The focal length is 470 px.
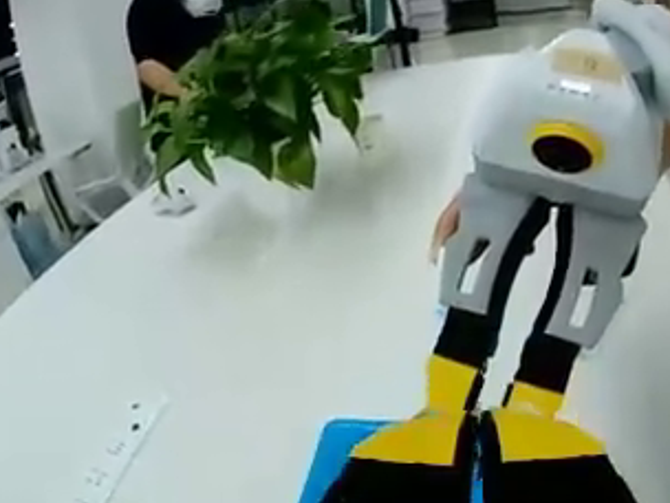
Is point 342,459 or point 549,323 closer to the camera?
point 549,323

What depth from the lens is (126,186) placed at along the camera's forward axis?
231.6 centimetres

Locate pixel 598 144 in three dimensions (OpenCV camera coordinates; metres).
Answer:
(0.091, -0.037, 0.140)

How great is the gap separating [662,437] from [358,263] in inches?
16.10

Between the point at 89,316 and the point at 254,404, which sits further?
the point at 89,316

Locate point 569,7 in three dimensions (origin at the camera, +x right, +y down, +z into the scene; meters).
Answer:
(2.637, -2.897, 4.394)

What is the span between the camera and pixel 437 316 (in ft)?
1.510

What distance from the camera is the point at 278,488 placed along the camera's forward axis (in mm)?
339

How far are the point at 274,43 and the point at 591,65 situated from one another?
0.592 m

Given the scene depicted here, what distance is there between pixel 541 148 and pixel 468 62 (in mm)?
1630

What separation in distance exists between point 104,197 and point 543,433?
2661 millimetres

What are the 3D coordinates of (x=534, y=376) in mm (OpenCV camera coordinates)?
(76, 51, 166)

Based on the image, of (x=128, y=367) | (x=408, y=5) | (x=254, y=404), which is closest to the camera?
(x=254, y=404)

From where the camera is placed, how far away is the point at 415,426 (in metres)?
0.102

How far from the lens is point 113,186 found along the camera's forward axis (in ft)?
7.654

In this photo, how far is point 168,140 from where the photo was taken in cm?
64.5

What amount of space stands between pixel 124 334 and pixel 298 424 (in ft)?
1.098

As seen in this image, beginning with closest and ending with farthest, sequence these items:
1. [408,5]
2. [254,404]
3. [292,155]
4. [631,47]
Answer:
1. [631,47]
2. [254,404]
3. [292,155]
4. [408,5]

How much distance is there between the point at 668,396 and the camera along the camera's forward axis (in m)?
0.279

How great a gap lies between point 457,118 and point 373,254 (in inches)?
22.16

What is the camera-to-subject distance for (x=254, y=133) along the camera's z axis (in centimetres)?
63.3

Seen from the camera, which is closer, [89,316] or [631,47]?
[631,47]

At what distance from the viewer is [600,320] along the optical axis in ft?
0.537
